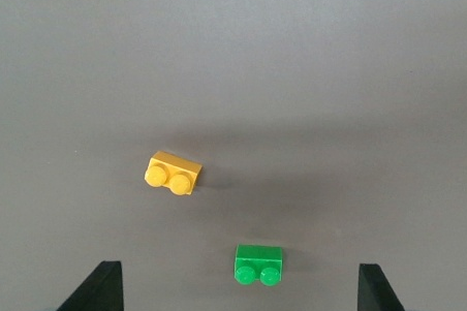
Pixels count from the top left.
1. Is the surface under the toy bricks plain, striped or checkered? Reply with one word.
Plain
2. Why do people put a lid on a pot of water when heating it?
To make it boil faster
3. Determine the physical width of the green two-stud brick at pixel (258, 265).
6.3 cm.
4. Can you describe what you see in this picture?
Two small toy bricks, one yellow and one green, lie on a plain grey surface, with the dark tips of my gripper at the bottom edge.
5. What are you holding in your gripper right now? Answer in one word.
Nothing
